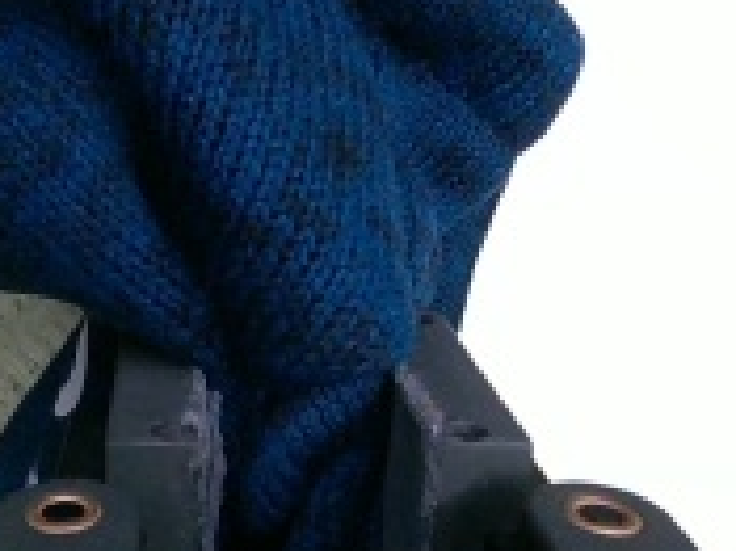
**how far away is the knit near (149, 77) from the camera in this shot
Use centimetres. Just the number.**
8.5

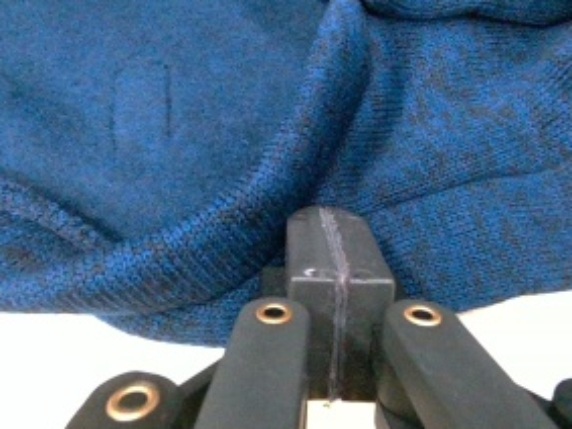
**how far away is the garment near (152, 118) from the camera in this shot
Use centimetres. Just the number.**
12.4

